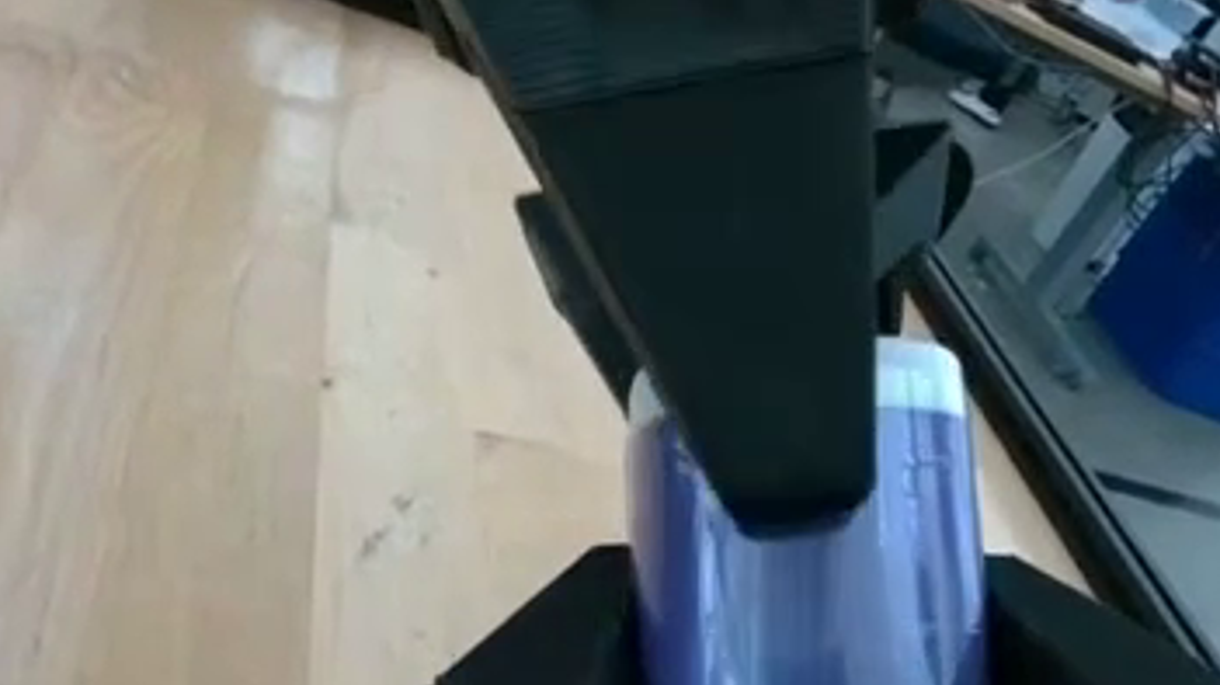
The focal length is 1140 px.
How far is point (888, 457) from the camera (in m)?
0.09
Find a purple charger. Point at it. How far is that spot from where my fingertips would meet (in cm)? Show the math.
Where the fingertips would meet: pixel (795, 596), depth ≈ 10.9 cm
Purple charger: pixel (811, 634), depth ≈ 8.2 cm
Ahead = object depth - fingertip depth = 8.2 - 10.9 = -2.7 cm
Right of the fingertips ≈ -0.1 cm
Down from the fingertips ≈ -0.2 cm
Straight-line distance = sqrt(ahead^2 + right^2 + down^2) = sqrt((-2.7)^2 + (-0.1)^2 + (-0.2)^2) = 2.7 cm
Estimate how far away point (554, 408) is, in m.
0.38
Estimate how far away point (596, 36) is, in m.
0.09
